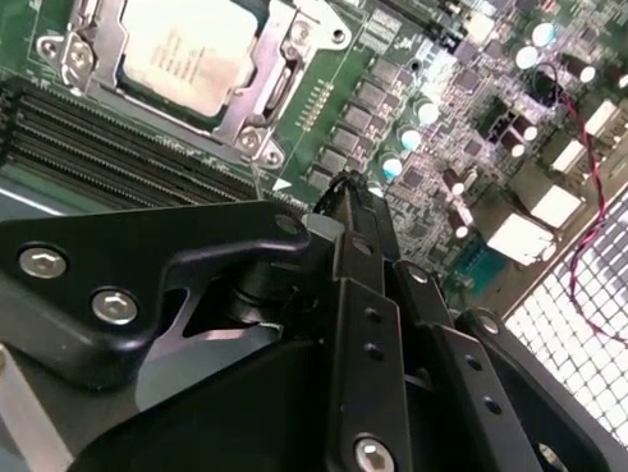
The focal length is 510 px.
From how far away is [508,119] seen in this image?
19.9cm

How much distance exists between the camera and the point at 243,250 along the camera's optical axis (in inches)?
4.02

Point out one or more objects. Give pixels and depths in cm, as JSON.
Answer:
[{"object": "metal-framed socket", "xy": [86, 7], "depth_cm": 18.1}, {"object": "cpu", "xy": [191, 39], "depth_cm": 18.5}]

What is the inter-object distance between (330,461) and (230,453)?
0.043ft

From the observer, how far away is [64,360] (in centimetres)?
7.0

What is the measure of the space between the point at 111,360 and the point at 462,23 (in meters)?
0.161

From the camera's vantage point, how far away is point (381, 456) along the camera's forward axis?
6.5 centimetres

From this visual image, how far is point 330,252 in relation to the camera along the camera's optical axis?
0.120 meters

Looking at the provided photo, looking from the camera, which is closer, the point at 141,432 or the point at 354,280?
the point at 141,432

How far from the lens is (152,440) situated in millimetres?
62

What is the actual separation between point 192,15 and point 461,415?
0.162 meters

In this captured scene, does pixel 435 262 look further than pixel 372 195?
Yes

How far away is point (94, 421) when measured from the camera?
6.8 cm

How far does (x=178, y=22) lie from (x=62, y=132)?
6.9 cm

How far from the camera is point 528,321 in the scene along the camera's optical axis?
205mm

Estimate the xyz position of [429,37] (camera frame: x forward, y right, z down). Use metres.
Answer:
(0.187, 0.043, -0.073)

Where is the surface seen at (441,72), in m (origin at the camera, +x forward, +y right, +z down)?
(0.200, 0.051, -0.065)

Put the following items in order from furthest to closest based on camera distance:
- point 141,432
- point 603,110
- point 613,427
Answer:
point 603,110
point 613,427
point 141,432
